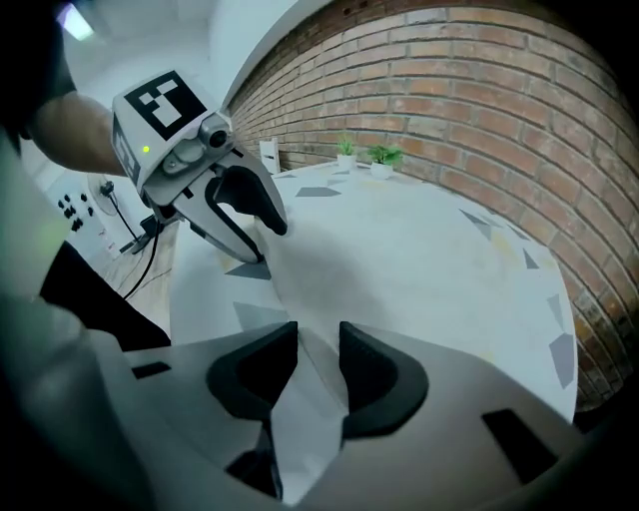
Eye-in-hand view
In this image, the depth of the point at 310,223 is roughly 22.4 centimeters.
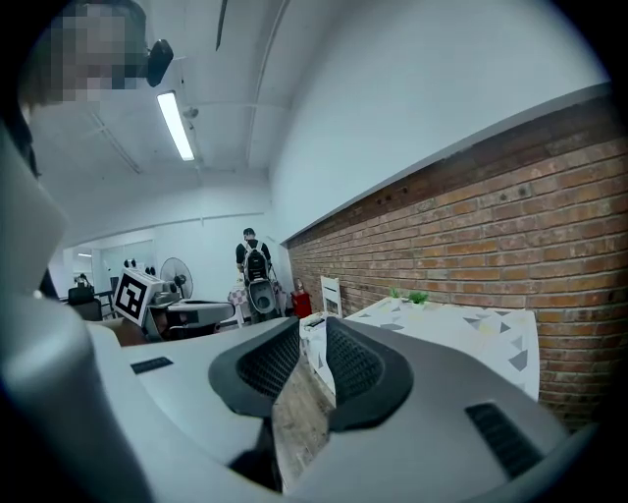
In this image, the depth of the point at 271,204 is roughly 298.3 centimeters.
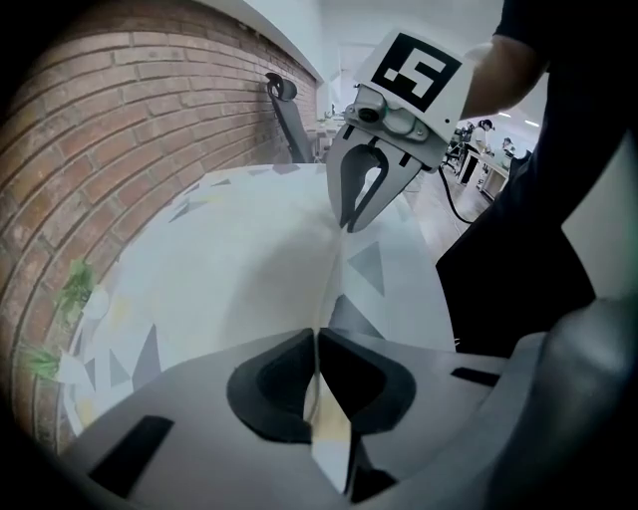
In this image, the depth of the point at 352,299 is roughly 14.1 centimeters.
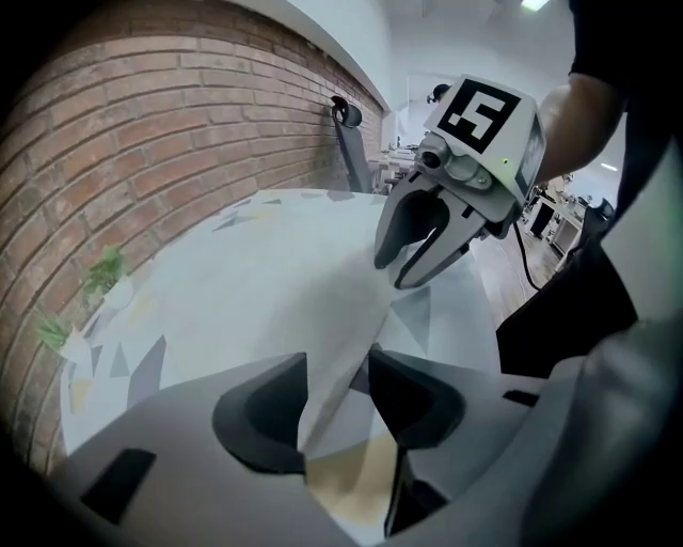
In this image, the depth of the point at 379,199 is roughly 37.4 centimeters.
